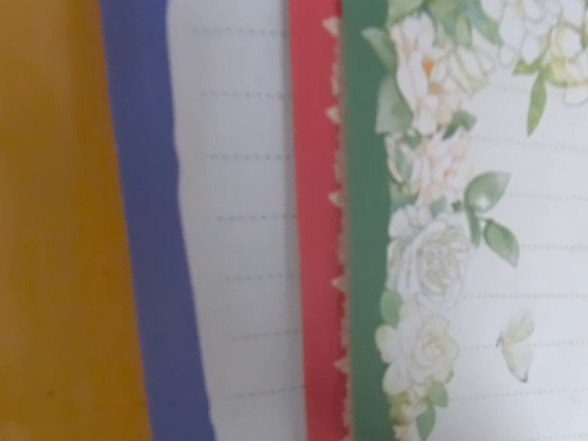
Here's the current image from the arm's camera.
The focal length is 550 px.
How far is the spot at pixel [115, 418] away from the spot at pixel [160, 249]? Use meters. The spot at pixel [115, 418] and the spot at pixel [160, 249] sit about 0.029 m from each other.
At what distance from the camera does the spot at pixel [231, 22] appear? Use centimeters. Seen from the camera, the spot at pixel [231, 22] lies at a depth of 10.1 cm.
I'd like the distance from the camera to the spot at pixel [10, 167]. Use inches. The spot at pixel [10, 167] has a depth from the camera of 4.2 in.
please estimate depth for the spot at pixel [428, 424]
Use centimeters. From the lens, the spot at pixel [428, 424] is about 9.5 cm away.
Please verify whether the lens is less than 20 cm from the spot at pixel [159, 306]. yes
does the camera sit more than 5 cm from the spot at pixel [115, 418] yes
